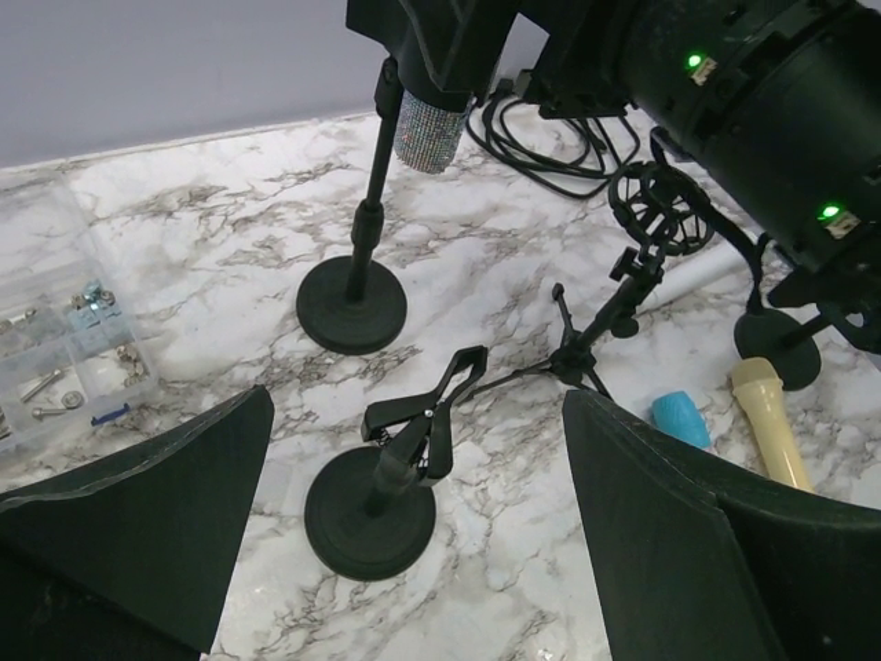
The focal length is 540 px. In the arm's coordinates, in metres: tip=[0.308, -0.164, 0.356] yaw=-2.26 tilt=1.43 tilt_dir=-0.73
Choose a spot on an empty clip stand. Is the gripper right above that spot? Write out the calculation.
Empty clip stand: at (368, 510)
Going straight down, the gripper lands at: (334, 575)
Error right in the picture: about 0.022 m
Error up in the picture: about 0.048 m
Picture right, in the arm's axes = (cos(yaw), sin(yaw)) = (cos(-2.26), sin(-2.26)) = (-0.636, -0.772)
Picture up, in the arm's axes = (-sin(yaw), cos(yaw)) = (0.772, -0.636)
Move = error right * picture right + error up * picture up = 0.022 * (-0.636, -0.772) + 0.048 * (0.772, -0.636) = (0.023, -0.048) m
Target = tip + move = (0.308, -0.164) + (0.023, -0.048) = (0.331, -0.212) m
Length of the move = sqrt(0.023^2 + (-0.048)^2) = 0.053 m
Lined up (within 0.02 m)? 0.053 >= 0.02, so no
